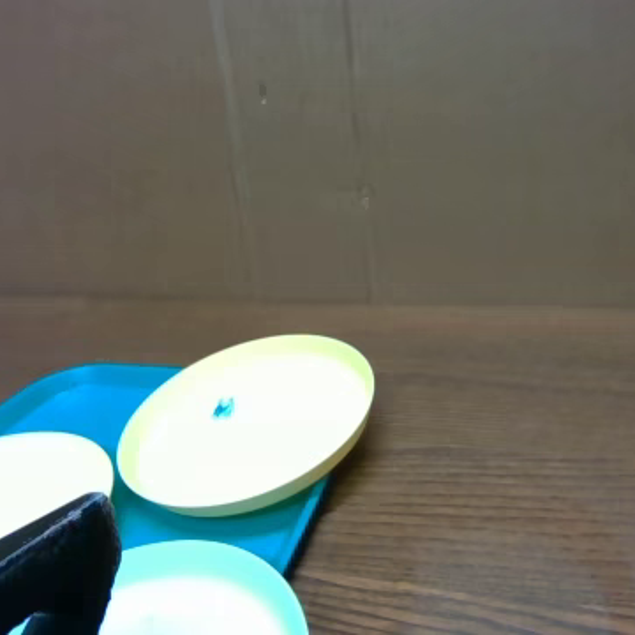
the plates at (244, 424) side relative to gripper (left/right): Left
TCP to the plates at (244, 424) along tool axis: 29 centimetres
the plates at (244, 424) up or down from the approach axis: Down
